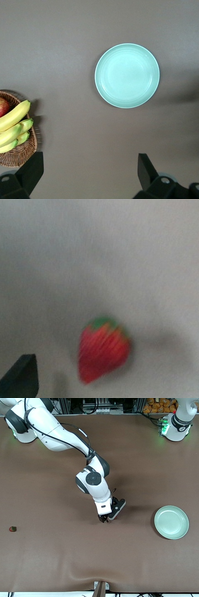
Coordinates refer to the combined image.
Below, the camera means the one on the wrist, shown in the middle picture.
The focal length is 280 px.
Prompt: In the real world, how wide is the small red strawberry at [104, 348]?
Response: The small red strawberry at [104, 348]: about 35 millimeters.

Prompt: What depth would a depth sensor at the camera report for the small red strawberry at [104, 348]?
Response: 175 millimeters from the camera.

